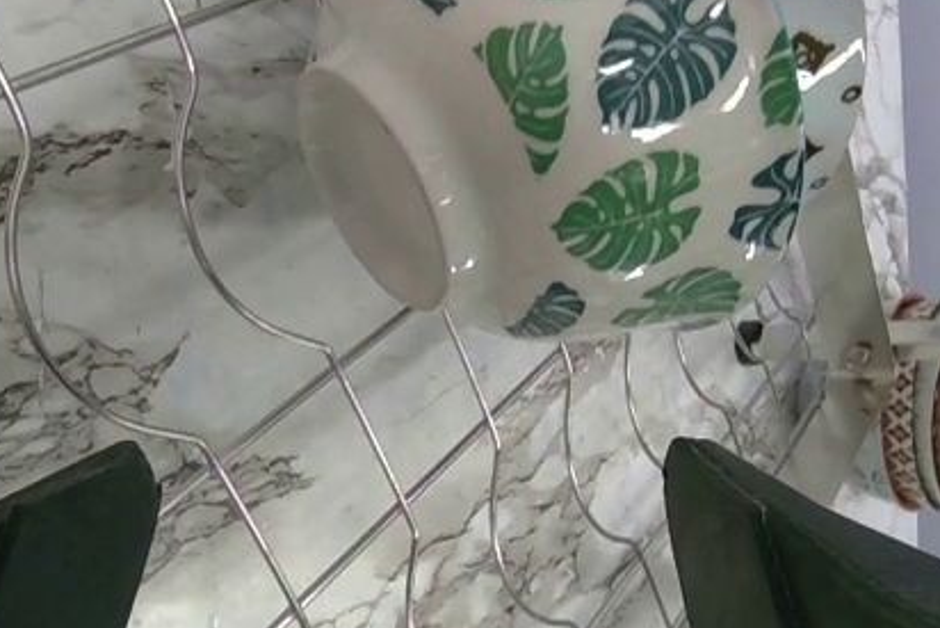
Q1. Left or right of the gripper: the leaf-print bowl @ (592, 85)?
[A] right
[B] left
A1. A

Q2. How far forward until the jaws are level with the leaf-print bowl?
[A] 39 mm
[B] 10 mm
[C] 5 mm
[D] 20 mm
A2. A

